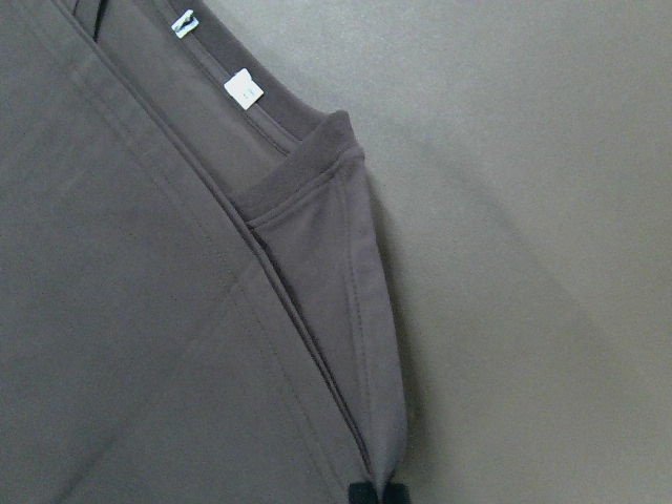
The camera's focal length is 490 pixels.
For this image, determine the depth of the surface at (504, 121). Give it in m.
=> It's roughly 0.212 m from the lens.
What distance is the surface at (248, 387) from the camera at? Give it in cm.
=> 21.7 cm or so.
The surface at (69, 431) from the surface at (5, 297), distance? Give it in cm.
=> It's about 8.0 cm.
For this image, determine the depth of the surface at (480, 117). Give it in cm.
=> The surface at (480, 117) sits about 21.4 cm away.
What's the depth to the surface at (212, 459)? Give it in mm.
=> Roughly 219 mm.
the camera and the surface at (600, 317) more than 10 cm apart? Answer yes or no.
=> yes
